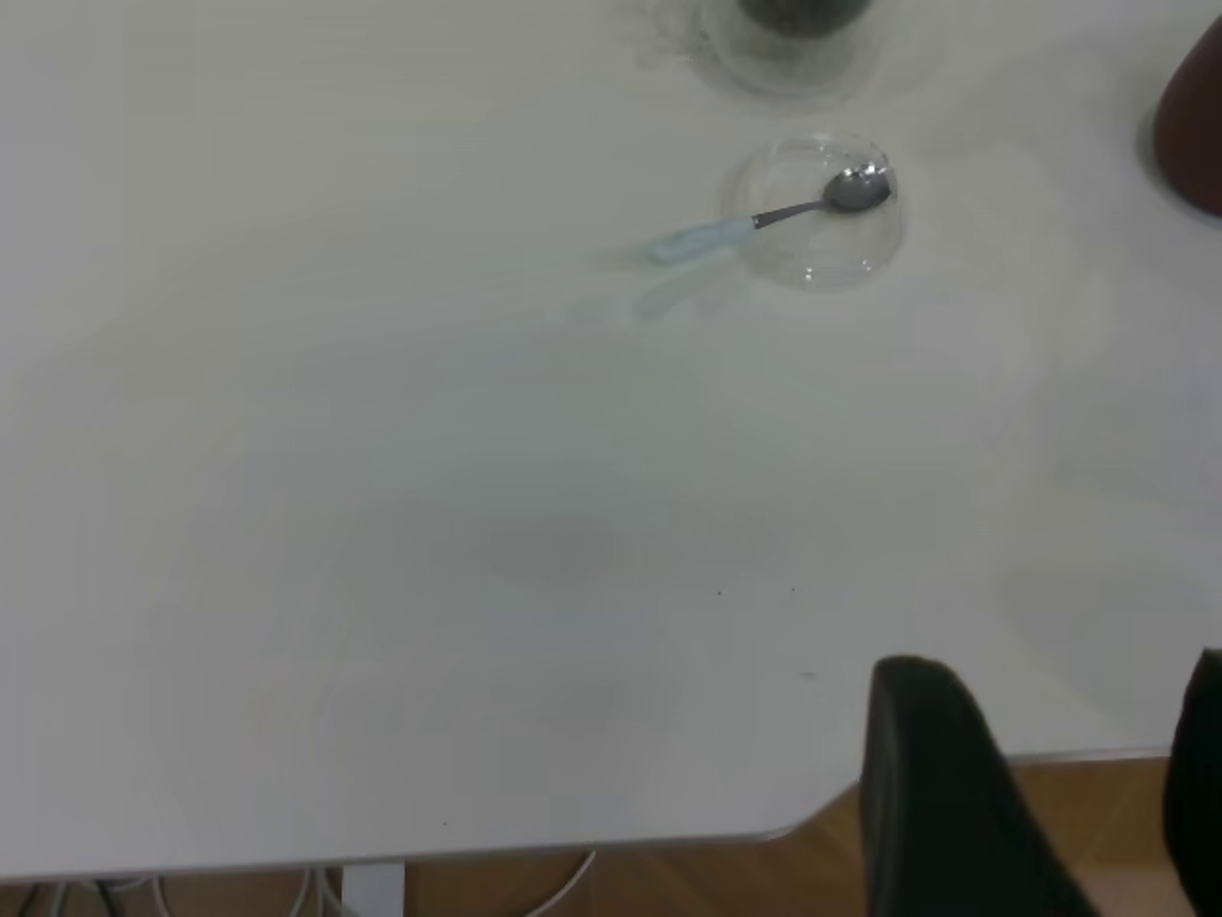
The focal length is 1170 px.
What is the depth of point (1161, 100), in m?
0.55
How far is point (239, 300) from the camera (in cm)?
53.5
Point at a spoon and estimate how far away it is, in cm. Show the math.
Location: (860, 190)
Edge pixels: (649, 246), (889, 181)
Size in pixels = √((889 - 649)² + (246 - 181)²) = 249 px
Physical size ≈ 12.0 cm
Depth = focal length × physical size / size in pixels = 1170 × 12.0 / 249 = 56.4 cm
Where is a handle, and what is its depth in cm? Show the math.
Location: (697, 239)
Edge pixels: (652, 256), (753, 221)
Size in pixels = √((753 - 652)² + (256 - 221)²) = 107 px
Physical size ≈ 5.1 cm
Depth = focal length × physical size / size in pixels = 1170 × 5.1 / 107 = 55.8 cm
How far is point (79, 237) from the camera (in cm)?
54.7
